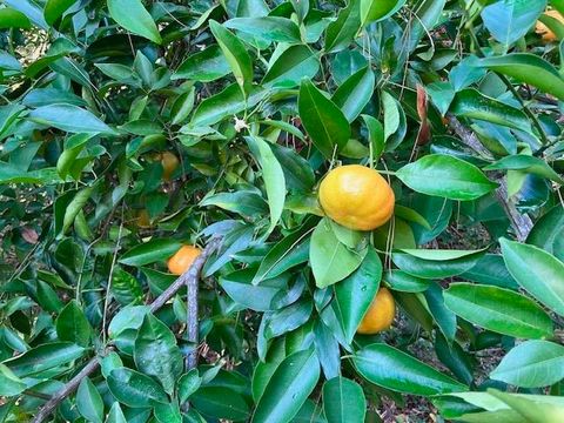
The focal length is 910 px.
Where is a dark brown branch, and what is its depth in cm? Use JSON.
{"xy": [501, 192], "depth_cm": 84.8}
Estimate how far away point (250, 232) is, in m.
0.943
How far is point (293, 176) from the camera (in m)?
0.834
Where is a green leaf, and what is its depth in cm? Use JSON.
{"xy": [402, 371], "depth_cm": 81.2}
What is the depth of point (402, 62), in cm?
87.8
